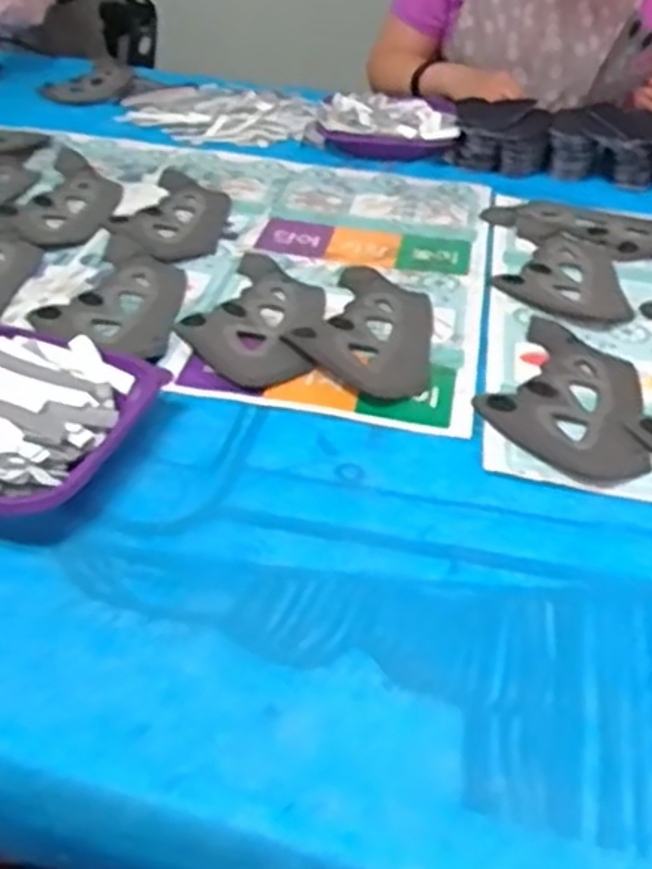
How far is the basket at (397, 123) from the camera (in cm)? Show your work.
Edges: (316, 124), (459, 130)
Physical size ≈ 18.1 cm
Size in pixels = √((459 − 316)² + (130 − 124)²) = 143 px
Focal length ≈ 960 px
Distance = focal length × physical size ÷ size in pixels = 960 × 18.1 ÷ 143 = 121.5 cm
